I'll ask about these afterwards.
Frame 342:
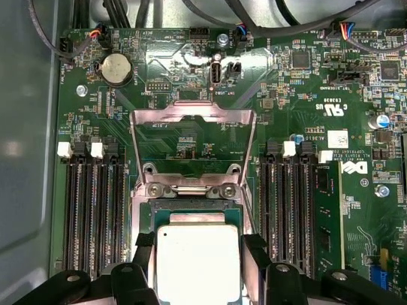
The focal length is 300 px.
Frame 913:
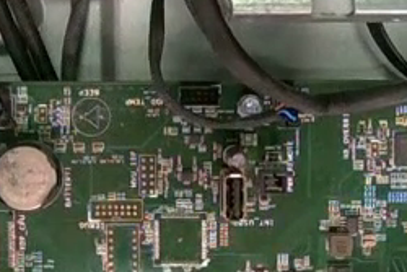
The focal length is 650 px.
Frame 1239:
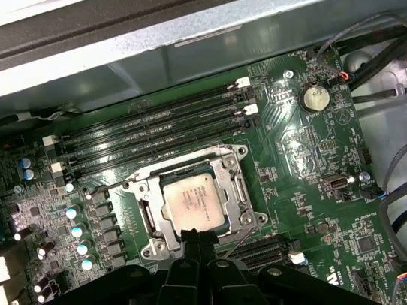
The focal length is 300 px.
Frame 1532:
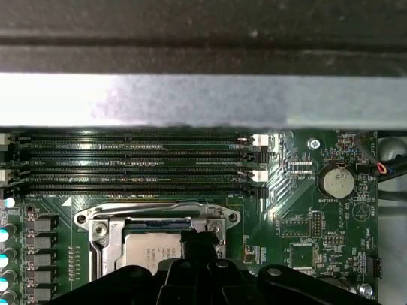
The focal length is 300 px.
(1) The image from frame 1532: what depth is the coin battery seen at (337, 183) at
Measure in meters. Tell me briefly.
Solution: Close to 0.184 meters.
